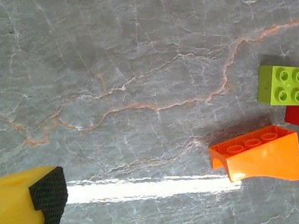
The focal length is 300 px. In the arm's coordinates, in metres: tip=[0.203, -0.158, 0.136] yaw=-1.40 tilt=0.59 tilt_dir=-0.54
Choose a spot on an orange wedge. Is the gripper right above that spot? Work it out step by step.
Orange wedge: pixel (257, 154)
Going straight down, the gripper lands at: (124, 119)
Gap right in the image ≈ 0.090 m
Gap up in the image ≈ -0.029 m
Image right, in the arm's axes = (cos(yaw), sin(yaw)) = (cos(-1.40), sin(-1.40)) = (0.170, -0.985)
Image up, in the arm's axes = (-sin(yaw), cos(yaw)) = (0.985, 0.170)
Move = gap right × image right + gap up × image up = 0.090 × (0.170, -0.985) + (-0.029) × (0.985, 0.170) = (-0.013, -0.094) m
Goal = tip + move = (0.203, -0.158) + (-0.013, -0.094) = (0.190, -0.252) m
Distance to move = √((-0.013)² + (-0.094)²) = 0.095 m
Lined up (within 0.02 m)? 0.095 ≥ 0.02, so no
